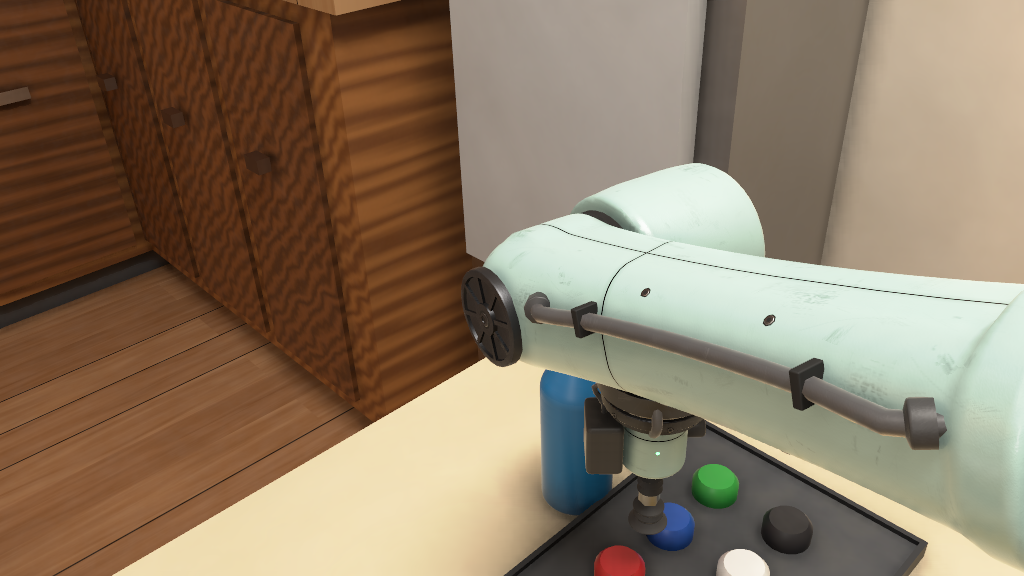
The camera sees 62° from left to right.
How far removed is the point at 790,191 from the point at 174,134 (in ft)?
4.756

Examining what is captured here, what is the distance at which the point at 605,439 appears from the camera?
1.609 feet

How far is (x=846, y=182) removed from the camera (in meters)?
1.334

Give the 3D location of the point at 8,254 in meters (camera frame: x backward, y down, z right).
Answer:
(-2.256, -0.089, -1.341)

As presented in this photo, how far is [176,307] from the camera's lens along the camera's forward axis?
243.6 centimetres

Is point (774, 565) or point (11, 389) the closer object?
point (774, 565)

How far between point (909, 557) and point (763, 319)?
40.6 centimetres

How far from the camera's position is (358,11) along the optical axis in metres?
1.378

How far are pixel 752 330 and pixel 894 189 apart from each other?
1148 mm

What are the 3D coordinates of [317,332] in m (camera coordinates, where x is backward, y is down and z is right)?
(-1.846, 0.097, -0.424)

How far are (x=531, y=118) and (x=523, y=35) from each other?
122 mm

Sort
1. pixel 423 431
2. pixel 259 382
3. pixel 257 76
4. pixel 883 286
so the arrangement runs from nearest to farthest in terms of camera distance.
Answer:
pixel 883 286 < pixel 423 431 < pixel 257 76 < pixel 259 382

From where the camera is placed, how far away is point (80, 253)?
7.837 ft

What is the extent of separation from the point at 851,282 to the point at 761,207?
97.7 cm

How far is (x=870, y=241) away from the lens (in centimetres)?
134.3

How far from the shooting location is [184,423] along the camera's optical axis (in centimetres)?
199.9

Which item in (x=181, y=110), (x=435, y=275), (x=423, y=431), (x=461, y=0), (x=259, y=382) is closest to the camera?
(x=423, y=431)

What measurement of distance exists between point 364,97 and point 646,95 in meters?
0.562

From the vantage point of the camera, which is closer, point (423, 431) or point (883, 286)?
point (883, 286)

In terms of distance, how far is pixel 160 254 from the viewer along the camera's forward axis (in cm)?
251.0

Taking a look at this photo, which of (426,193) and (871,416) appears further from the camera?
(426,193)

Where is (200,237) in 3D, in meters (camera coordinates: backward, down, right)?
(-2.159, -0.129, -0.794)

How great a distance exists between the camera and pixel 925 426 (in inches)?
7.86
